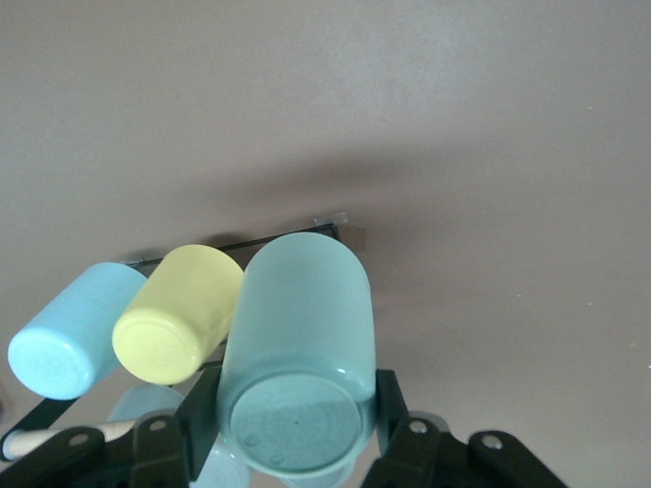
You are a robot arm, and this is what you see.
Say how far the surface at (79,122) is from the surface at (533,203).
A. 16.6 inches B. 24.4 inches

A. 16.6 inches

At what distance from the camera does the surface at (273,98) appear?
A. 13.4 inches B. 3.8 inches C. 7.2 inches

A. 13.4 inches

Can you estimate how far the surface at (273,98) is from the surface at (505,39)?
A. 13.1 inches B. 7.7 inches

B. 7.7 inches

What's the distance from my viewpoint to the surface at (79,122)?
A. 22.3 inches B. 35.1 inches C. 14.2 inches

C. 14.2 inches

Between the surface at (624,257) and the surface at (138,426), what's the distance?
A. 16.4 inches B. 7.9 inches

A. 16.4 inches

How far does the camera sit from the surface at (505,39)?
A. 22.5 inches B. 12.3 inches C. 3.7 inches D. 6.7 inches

B. 12.3 inches

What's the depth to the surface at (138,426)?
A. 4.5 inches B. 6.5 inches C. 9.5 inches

A. 4.5 inches

